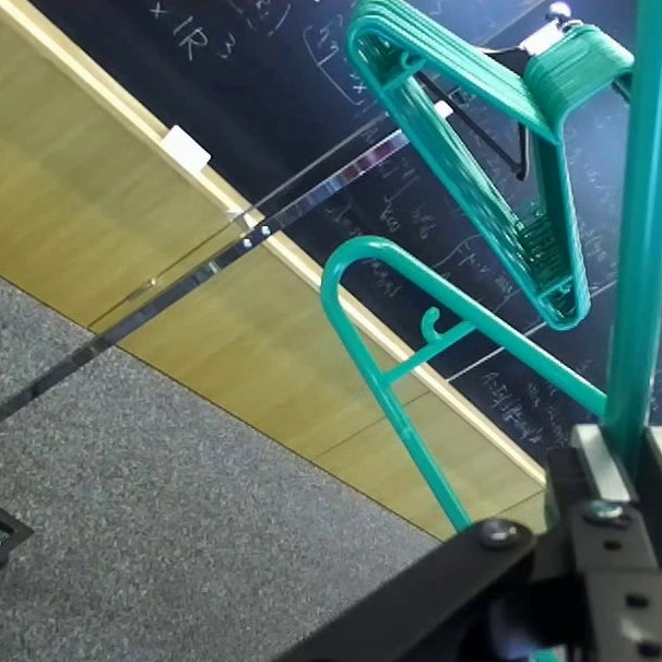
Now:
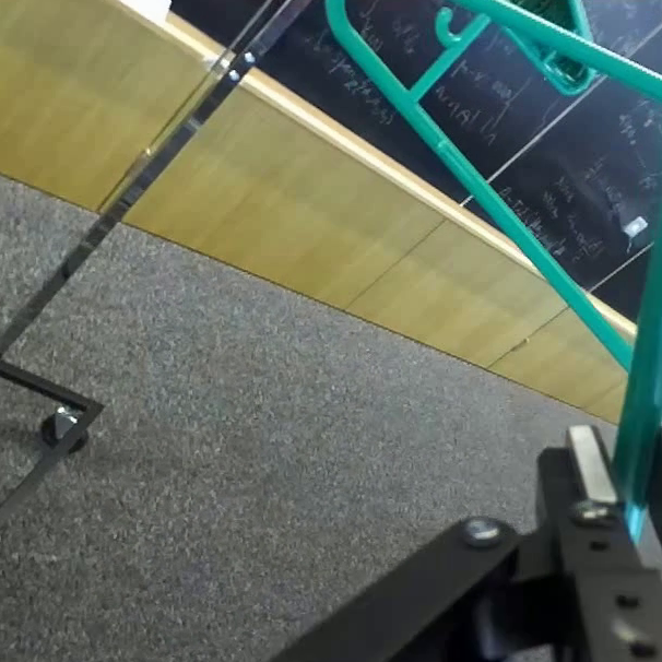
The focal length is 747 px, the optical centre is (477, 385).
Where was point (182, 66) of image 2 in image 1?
[207, 213]
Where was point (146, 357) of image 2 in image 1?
[95, 482]
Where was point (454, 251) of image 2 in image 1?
[433, 423]
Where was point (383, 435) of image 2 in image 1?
[324, 599]
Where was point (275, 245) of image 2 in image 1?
[257, 388]
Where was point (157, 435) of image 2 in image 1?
[84, 567]
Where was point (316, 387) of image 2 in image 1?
[265, 538]
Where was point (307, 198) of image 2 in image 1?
[298, 349]
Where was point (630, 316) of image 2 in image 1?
hidden
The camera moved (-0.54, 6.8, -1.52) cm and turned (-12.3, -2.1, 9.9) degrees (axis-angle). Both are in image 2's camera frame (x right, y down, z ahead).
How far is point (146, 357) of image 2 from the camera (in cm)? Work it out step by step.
In image 1: (95, 482)
Lens distortion: small
Without the rotation = (95, 482) rotated by (12.3, 2.1, -9.9) degrees = (142, 381)
Disparity in y = 381 − 357 = 24 px
Pixels from centre = 381 − 385 = -4 px
Depth = (focal length × move down − pixels from centre × move ahead) / disparity = (747 × 6.8 − (-4) × (-1.52)) / 24 = (5079.6 − 6.08) / 24 = 5073.52 / 24 = 211.4 cm
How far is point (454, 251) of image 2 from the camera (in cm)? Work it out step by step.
In image 1: (433, 423)
Lens distortion: small
Without the rotation = (433, 423) rotated by (12.3, 2.1, -9.9) degrees = (453, 267)
Disparity in y = 267 − 251 = 16 px
Pixels from centre = 267 − 385 = -118 px
Depth = (focal length × move down − pixels from centre × move ahead) / disparity = (747 × 6.8 − (-118) × (-1.52)) / 16 = (5079.6 − 179.36) / 16 = 4900.24 / 16 = 306.3 cm
